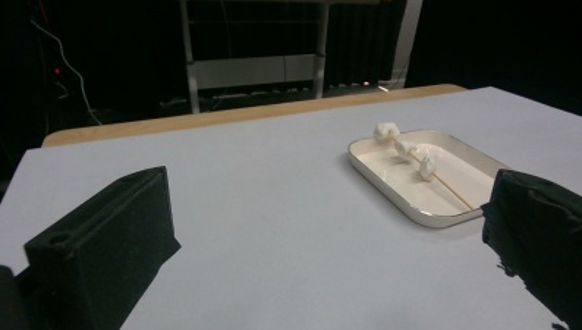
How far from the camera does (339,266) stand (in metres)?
0.238

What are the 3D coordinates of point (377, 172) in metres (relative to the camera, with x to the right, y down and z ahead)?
(0.096, 0.008, 0.351)

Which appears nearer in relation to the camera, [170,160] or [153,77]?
[170,160]

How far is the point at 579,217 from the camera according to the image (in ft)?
0.194

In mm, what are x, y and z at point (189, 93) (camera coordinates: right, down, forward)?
(-541, -384, 1716)

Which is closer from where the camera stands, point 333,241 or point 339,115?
point 333,241

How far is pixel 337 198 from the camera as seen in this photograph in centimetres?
31.1

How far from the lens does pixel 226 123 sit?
17.87 inches

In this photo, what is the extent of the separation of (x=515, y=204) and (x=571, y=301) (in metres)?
0.022

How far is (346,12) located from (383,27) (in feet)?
1.174

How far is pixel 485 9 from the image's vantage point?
1.062 metres

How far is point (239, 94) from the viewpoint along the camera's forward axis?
214.5 centimetres

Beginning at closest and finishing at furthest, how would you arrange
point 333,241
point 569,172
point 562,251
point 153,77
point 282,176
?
1. point 562,251
2. point 333,241
3. point 282,176
4. point 569,172
5. point 153,77

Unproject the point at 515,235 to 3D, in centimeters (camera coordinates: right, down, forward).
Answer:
(5.3, 1.7, 7.3)

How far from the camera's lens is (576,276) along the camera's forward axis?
2.31 inches

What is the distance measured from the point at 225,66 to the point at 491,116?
58.52 inches

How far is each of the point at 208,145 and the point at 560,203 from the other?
36.7 centimetres

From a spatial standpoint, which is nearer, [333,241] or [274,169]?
[333,241]

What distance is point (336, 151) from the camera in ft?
1.290

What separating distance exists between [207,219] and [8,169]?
4.236ft

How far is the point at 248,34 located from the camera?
5.929ft

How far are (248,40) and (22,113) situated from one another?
1.116 m

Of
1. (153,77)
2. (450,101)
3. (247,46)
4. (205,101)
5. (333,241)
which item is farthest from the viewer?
(205,101)
